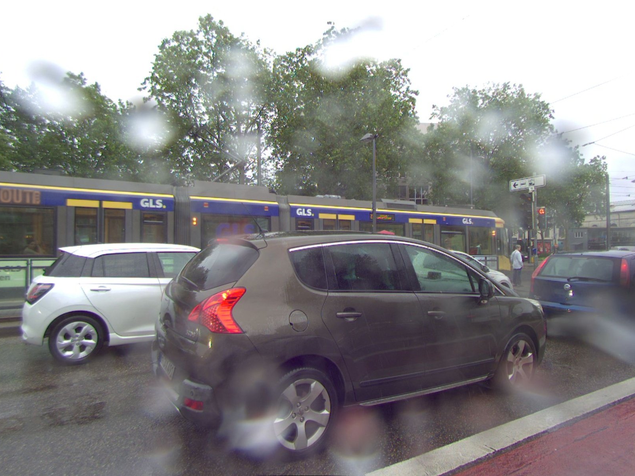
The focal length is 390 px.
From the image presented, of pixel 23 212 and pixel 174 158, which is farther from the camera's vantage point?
pixel 174 158

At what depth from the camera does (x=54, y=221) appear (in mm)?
9590

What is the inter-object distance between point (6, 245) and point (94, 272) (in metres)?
6.00

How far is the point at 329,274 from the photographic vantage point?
290 centimetres

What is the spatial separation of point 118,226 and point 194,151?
23.0 m

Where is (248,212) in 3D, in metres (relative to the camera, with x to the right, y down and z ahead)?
(-2.23, -0.80, 12.51)

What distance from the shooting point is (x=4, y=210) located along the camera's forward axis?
908 cm

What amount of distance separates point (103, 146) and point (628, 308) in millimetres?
55963

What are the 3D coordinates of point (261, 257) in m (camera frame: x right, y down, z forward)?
(-0.40, 0.13, 2.76)

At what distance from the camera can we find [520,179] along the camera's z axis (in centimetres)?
1662

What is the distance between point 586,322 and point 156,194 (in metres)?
10.2

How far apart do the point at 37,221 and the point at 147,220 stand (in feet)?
8.34

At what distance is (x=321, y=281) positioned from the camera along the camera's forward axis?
9.36 feet

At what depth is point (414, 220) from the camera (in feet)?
52.8

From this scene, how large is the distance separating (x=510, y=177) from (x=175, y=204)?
45.0 feet

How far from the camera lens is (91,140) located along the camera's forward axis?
43.9m

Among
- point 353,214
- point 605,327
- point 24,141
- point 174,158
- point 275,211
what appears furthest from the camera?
point 24,141

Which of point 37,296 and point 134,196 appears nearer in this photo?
point 37,296

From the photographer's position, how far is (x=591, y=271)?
6.17m

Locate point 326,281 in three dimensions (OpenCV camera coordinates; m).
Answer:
(0.07, 0.31, 2.93)

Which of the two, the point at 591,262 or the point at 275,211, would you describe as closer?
the point at 591,262

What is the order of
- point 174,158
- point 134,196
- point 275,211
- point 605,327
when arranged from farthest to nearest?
point 174,158, point 275,211, point 134,196, point 605,327

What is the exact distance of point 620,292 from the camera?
230 inches
